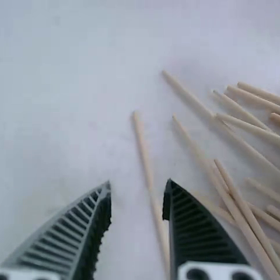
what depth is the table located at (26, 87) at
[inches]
About 8.7 in
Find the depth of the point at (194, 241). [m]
About 0.102 m
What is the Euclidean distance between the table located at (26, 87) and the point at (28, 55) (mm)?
About 34 mm
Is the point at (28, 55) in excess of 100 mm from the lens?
Yes
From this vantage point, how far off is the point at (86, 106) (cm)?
About 20.7 cm
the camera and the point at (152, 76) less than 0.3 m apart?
Yes
